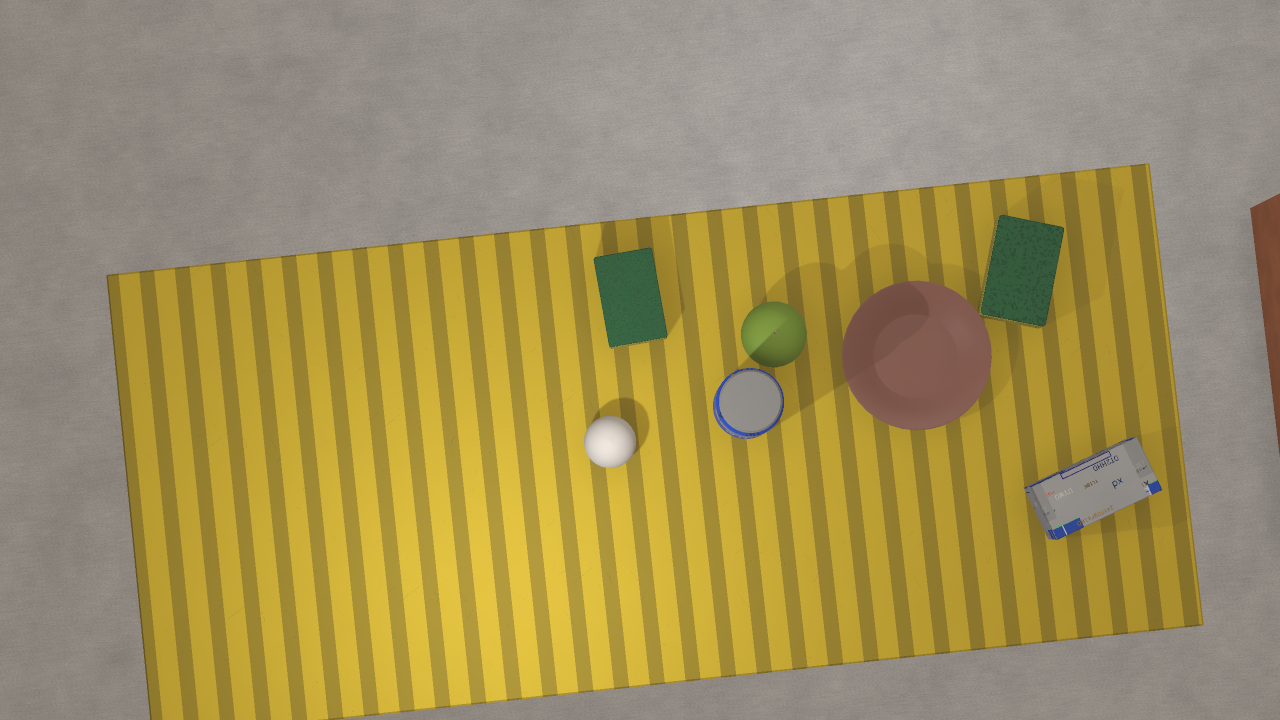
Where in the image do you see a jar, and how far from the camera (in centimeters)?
(748, 403), 312.7 centimeters

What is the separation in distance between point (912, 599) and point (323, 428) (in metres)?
0.67

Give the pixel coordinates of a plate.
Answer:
(916, 355)

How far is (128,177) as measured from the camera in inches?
163.94

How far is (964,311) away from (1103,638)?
1.02 meters

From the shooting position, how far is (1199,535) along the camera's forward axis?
414.2 centimetres

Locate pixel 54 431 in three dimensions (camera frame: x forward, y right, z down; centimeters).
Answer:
(414.5, -81.1, 9.9)

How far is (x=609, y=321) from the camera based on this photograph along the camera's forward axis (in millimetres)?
3237

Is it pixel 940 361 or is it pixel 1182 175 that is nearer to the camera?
pixel 940 361

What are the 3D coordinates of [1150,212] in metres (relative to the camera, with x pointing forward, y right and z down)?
(3.283, 0.560, -0.162)

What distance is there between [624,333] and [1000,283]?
1.347 feet

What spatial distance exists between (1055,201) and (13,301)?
1589 mm

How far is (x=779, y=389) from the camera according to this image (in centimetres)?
312.9

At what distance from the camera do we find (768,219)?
3.28m

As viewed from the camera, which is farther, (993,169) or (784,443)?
(993,169)

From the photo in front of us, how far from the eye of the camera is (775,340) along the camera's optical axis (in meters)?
3.21

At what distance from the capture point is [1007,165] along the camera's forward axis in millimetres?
4168

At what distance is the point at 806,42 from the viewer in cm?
417.7

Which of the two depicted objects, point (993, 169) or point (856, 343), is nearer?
point (856, 343)
